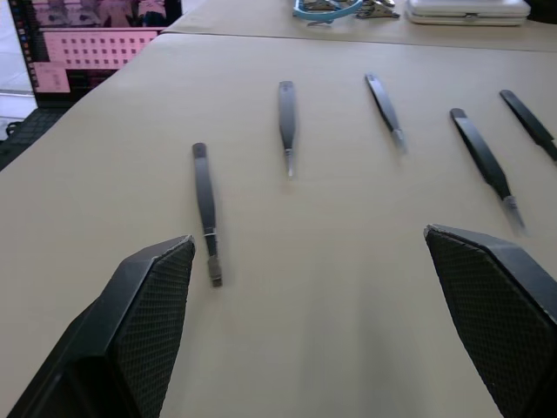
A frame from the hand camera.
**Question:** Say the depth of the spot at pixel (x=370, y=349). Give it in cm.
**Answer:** 12.8 centimetres

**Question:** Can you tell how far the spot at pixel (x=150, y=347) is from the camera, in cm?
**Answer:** 6.8 centimetres

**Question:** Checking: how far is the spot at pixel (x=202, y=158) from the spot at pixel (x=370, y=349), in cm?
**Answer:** 14.2 centimetres

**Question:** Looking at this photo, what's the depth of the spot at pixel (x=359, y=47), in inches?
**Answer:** 13.2 inches

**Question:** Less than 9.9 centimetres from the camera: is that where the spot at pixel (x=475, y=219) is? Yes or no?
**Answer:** No

